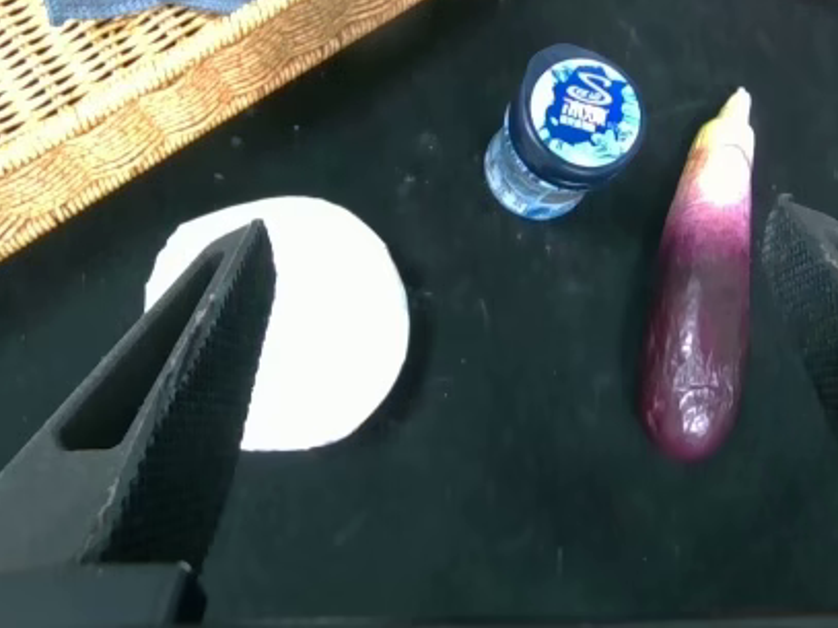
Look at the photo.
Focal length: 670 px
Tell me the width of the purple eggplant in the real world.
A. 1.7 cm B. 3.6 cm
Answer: B. 3.6 cm
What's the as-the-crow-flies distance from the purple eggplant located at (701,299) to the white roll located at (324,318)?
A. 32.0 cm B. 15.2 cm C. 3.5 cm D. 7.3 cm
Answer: B. 15.2 cm
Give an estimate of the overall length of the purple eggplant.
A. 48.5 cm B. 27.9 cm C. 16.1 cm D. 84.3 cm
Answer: C. 16.1 cm
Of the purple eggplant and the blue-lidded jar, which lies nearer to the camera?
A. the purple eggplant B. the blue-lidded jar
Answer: B. the blue-lidded jar
